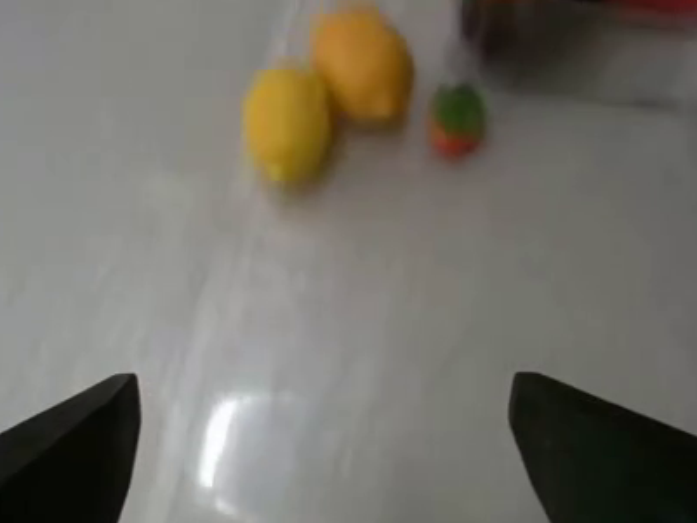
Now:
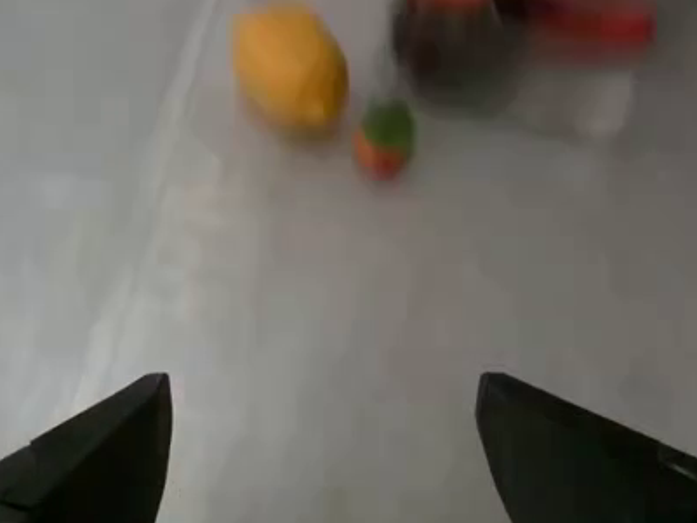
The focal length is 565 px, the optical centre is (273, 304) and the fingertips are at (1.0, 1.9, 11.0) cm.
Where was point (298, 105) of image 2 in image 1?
[366, 98]
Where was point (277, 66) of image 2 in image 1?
[347, 64]
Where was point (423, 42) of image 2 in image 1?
[492, 25]
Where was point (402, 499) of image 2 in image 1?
[481, 496]
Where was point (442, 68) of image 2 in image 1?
[510, 49]
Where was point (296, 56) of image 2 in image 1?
[364, 55]
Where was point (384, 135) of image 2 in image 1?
[454, 120]
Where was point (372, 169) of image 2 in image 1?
[446, 155]
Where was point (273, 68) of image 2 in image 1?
[343, 68]
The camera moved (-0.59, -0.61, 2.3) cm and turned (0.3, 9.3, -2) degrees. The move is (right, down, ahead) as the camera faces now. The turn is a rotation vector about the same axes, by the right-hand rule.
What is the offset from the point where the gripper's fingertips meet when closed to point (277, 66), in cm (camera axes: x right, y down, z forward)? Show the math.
Same point in image 1: (347, 64)
Lens distortion: small, but there's too little parallax to triangulate reliably
Depth ≈ 26.5 cm
Right of the camera = (x - centre x) × depth / focal length = (277 - 273) × 26.5 / 565 = 0.2 cm
Down from the camera = (y - centre y) × depth / focal length = (66 - 304) × 26.5 / 565 = -11.2 cm
From the fingertips = (right, down, depth) - fingertips = (0.2, -11.2, 26.5) - (1.0, 1.9, 11.0) = (-0.8, -13.1, 15.5) cm
Is that point where the fingertips would close? no
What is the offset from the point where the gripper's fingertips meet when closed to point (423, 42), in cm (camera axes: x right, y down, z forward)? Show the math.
Same point in image 1: (492, 25)
Lens distortion: small, but there's too little parallax to triangulate reliably
Depth ≈ 28.7 cm
Right of the camera = (x - centre x) × depth / focal length = (423 - 273) × 28.7 / 565 = 7.6 cm
Down from the camera = (y - centre y) × depth / focal length = (42 - 304) × 28.7 / 565 = -13.3 cm
From the fingertips = (right, down, depth) - fingertips = (7.6, -13.3, 28.7) - (1.0, 1.9, 11.0) = (6.6, -15.2, 17.7) cm
Is that point where the fingertips would close? no
